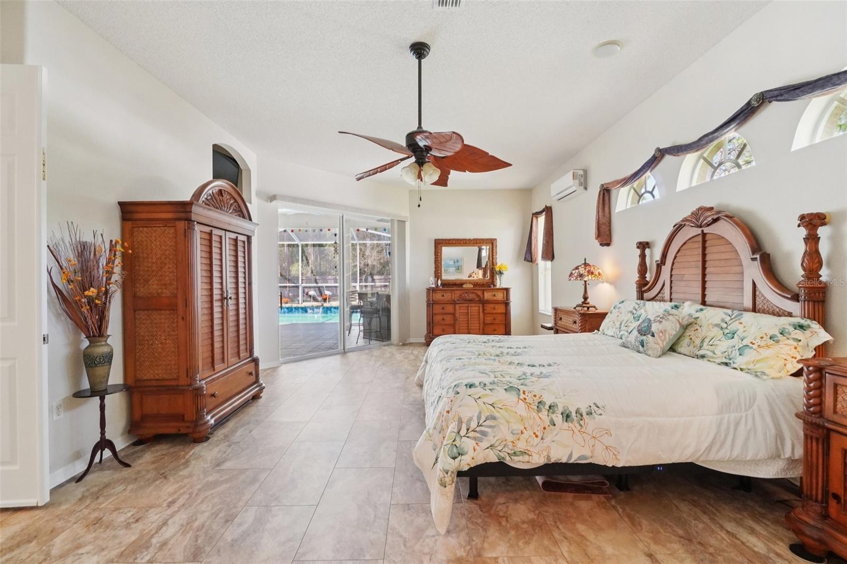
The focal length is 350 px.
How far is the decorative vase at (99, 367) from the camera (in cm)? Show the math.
Opposite edges: (98, 337), (98, 392)
Physical span ~ 36.3 cm
Span in the image = 392 - 337 = 55 px
Depth = focal length * physical span / span in the image = 350 * 36.3 / 55 = 231.0 cm
